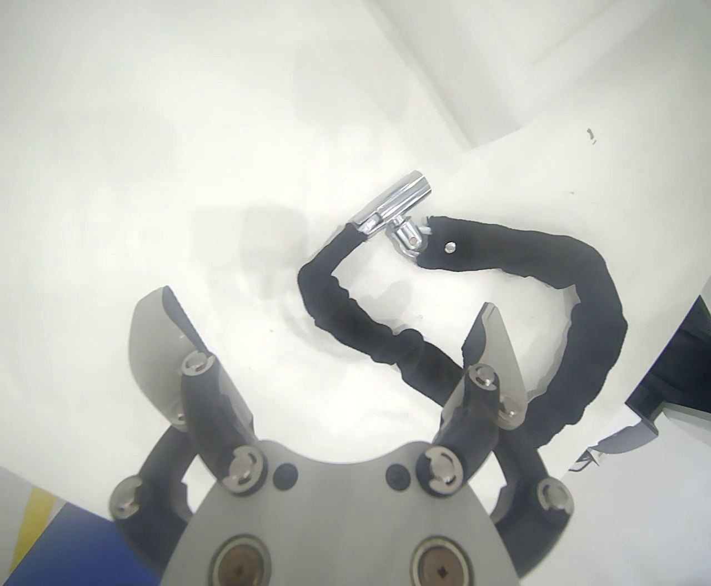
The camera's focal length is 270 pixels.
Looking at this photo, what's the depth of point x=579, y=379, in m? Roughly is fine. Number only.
0.20
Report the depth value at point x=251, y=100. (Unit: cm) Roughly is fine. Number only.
15
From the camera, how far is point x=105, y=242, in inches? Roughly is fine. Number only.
6
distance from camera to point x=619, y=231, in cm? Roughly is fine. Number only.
19
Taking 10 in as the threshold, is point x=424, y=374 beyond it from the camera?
No
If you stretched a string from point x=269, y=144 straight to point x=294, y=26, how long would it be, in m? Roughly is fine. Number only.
0.07
